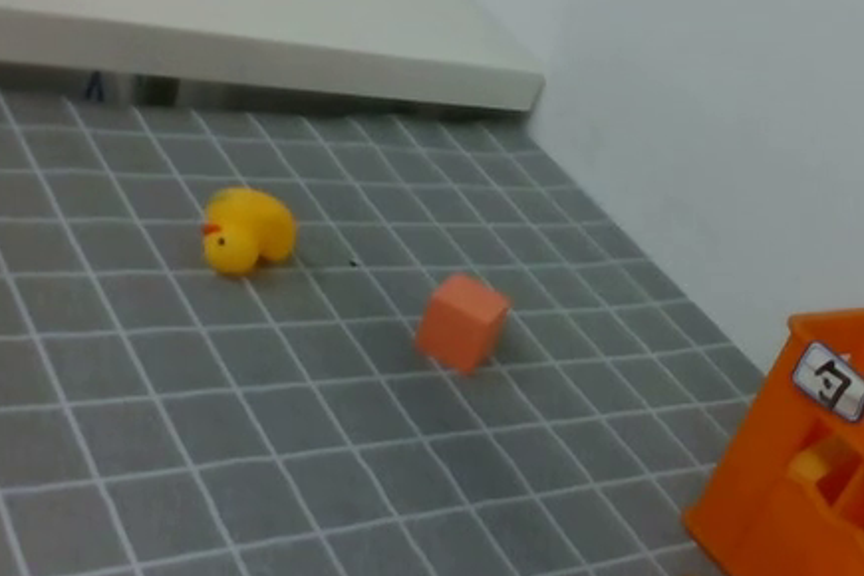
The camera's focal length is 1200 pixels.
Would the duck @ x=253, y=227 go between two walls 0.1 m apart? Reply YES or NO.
YES
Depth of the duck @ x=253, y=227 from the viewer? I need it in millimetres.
646
